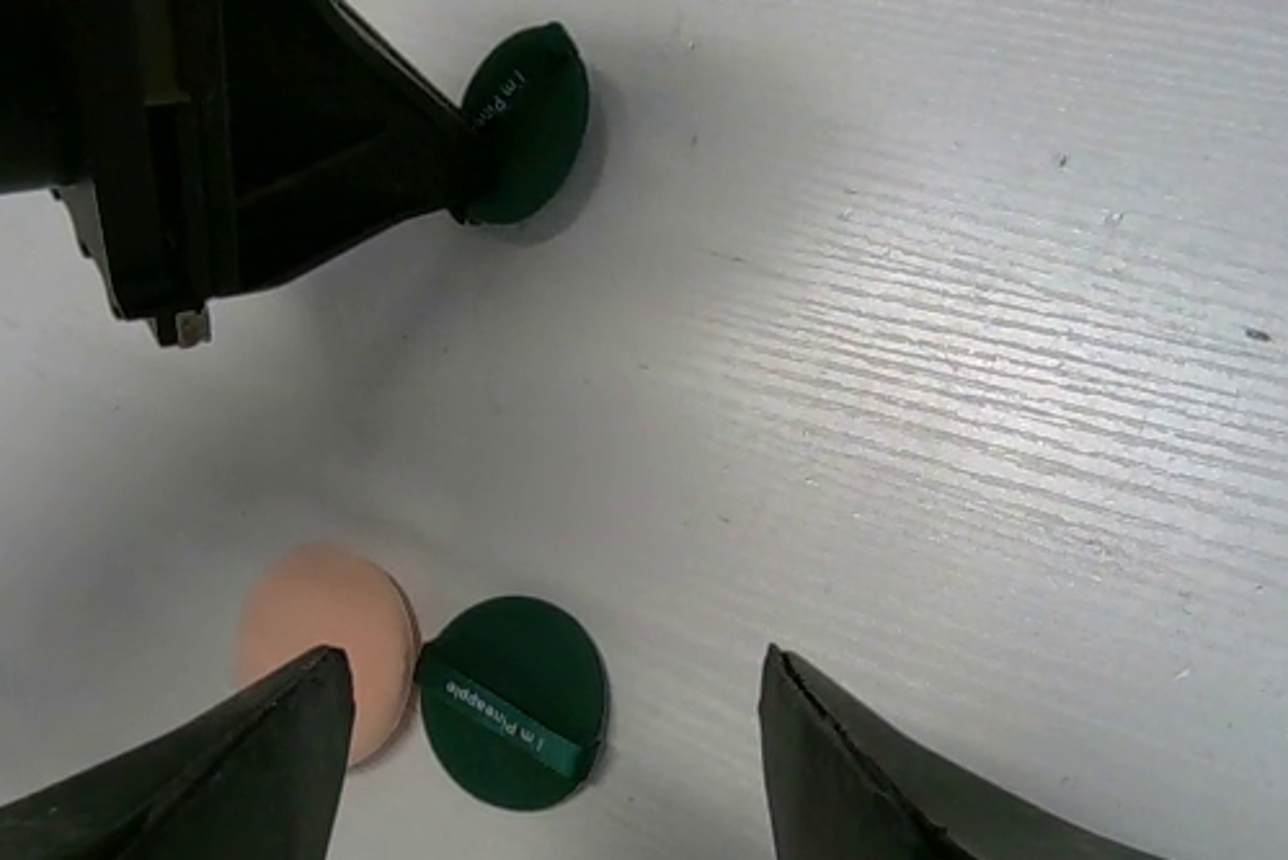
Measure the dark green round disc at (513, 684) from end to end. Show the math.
Physical span ≈ 5.2 cm
Opposite edges: (513, 597), (513, 809)
Span in pixels = 809 - 597 = 212 px
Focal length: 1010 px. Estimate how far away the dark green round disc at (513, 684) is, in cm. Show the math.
Distance from the camera = focal length × physical span / span in pixels = 1010 × 5.2 / 212 = 24.8 cm
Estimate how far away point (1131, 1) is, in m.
0.201
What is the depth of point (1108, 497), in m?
0.199
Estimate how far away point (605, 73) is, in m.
0.250
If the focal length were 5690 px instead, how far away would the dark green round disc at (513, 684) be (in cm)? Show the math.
Distance from the camera = focal length × physical span / span in pixels = 5690 × 5.2 / 212 = 139.6 cm
